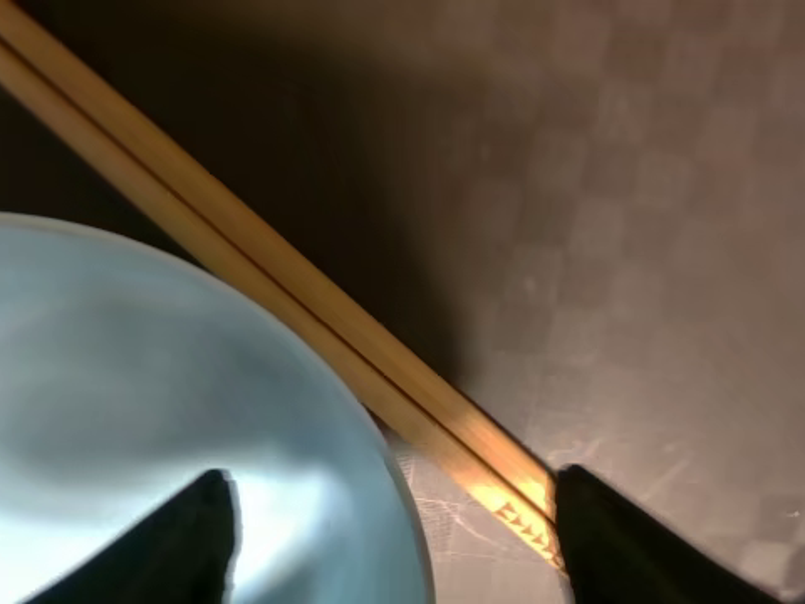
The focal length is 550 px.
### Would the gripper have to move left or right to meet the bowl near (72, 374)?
Left, I think.

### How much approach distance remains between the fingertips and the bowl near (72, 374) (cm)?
That'd be 2.1 cm.

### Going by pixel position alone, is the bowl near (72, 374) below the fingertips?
No.

